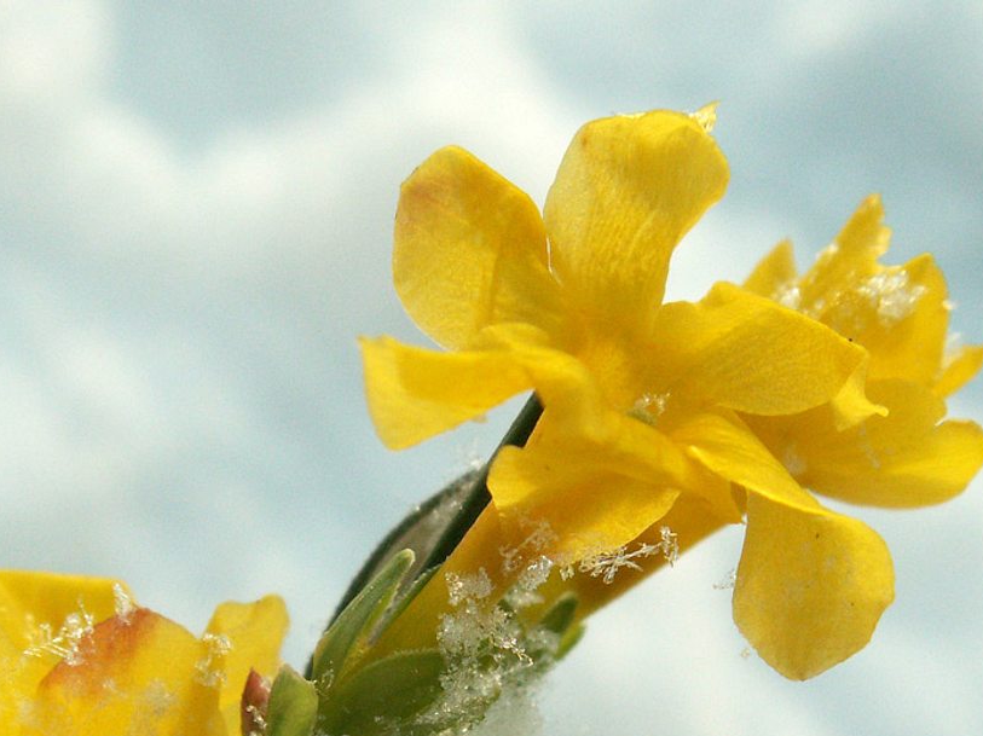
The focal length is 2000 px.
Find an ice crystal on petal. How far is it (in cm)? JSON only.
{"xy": [631, 557], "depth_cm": 8.4}
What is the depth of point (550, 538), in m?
0.079
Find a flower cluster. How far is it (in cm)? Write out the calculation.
Location: (675, 382)
Opposite edges: (395, 238), (940, 499)
Size in pixels = sqrt((940 - 395)^2 + (499 - 238)^2) = 604 px
Real size ≈ 2.5 cm
Depth = focal length * real size / size in pixels = 2000 * 2.5 / 604 = 8.3 cm
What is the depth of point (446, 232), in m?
0.080
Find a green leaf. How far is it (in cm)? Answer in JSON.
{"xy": [360, 616], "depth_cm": 8.0}
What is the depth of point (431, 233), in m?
0.080
